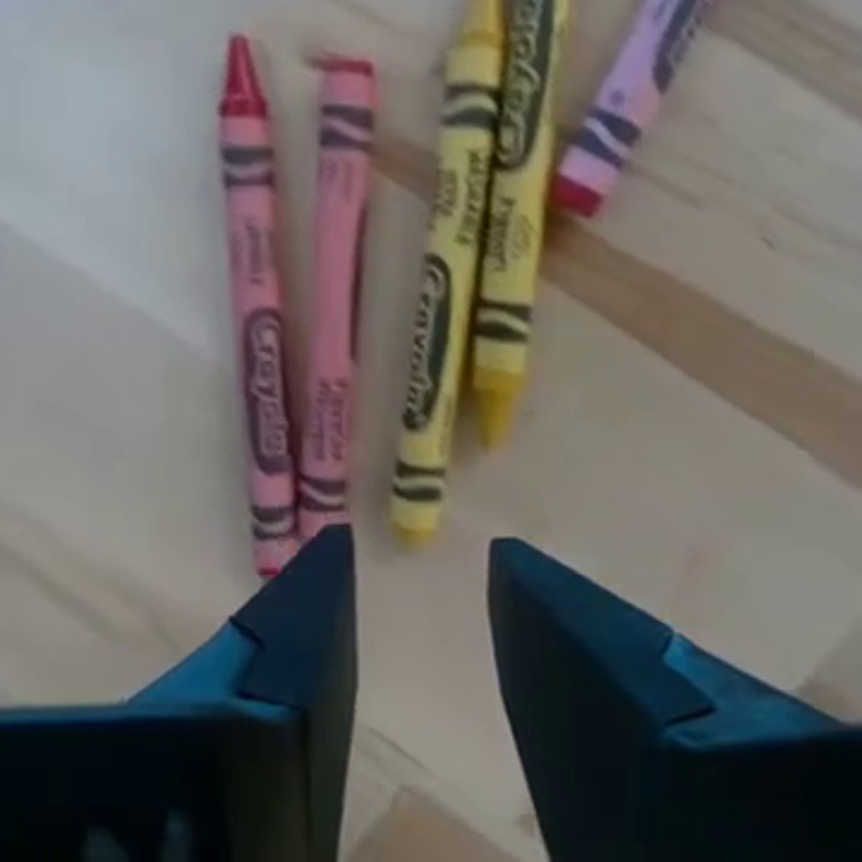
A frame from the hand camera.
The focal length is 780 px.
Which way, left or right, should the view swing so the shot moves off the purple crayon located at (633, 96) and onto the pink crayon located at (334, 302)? Left
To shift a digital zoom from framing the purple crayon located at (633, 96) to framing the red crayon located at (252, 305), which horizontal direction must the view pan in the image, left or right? Left
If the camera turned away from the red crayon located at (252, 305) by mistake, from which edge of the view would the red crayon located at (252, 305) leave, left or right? Left
